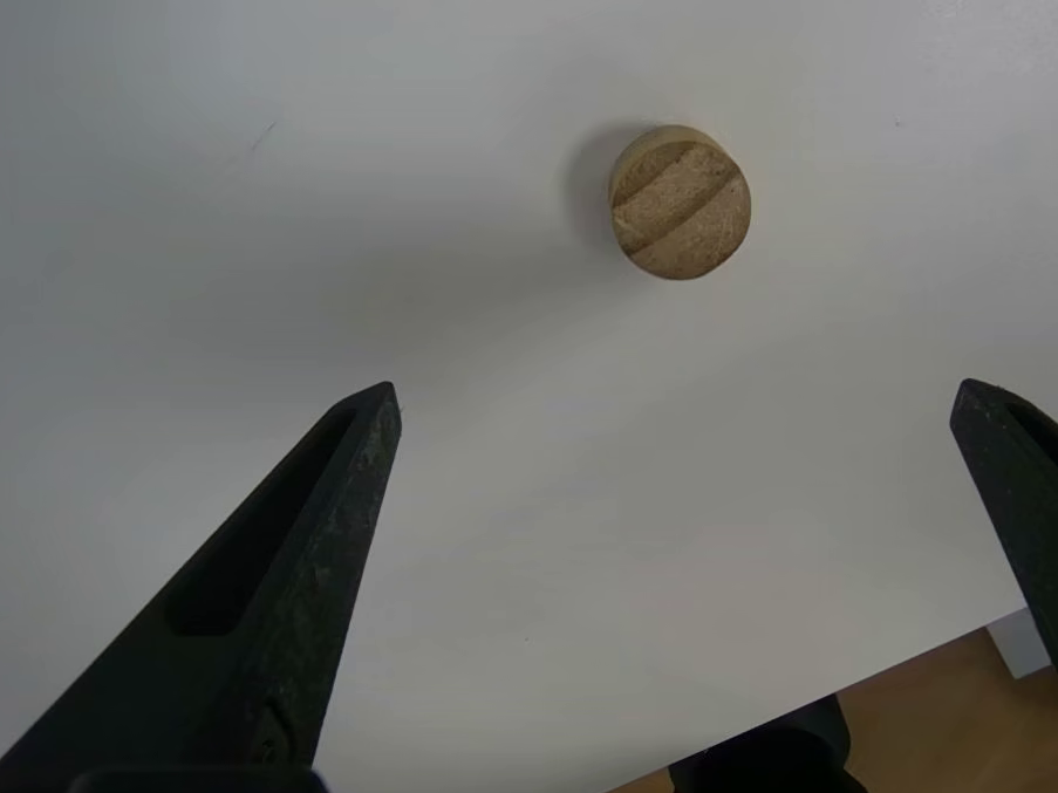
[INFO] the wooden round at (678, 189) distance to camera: 17 centimeters
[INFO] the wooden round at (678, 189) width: 3 centimeters
